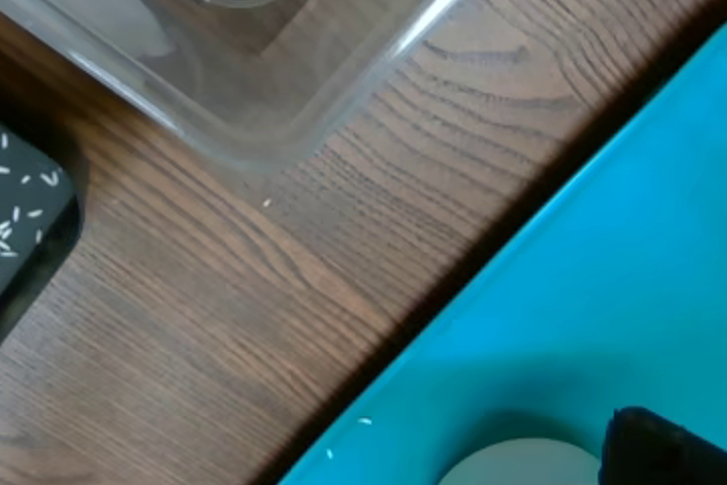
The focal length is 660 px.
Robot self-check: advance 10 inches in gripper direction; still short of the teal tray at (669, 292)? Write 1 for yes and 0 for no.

0

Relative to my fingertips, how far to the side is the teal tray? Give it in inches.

right by 6.8 inches

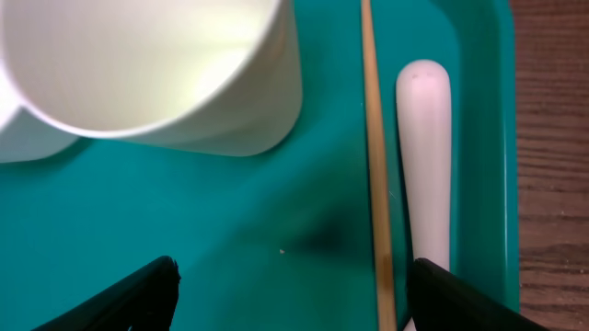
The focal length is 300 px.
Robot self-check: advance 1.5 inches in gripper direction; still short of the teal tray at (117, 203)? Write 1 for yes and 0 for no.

1

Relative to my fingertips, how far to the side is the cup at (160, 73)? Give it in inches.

left by 2.1 inches

